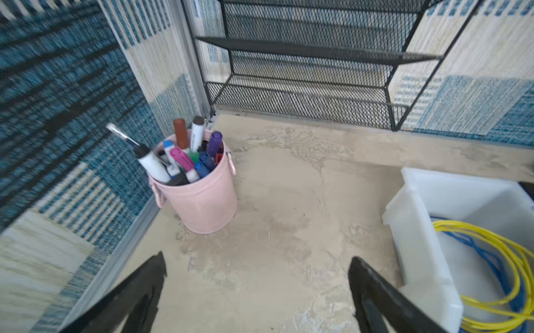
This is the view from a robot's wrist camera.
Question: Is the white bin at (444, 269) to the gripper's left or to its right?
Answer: It's right for the white bin.

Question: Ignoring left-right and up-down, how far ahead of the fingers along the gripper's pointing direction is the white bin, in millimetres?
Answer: 46mm in the pointing direction.

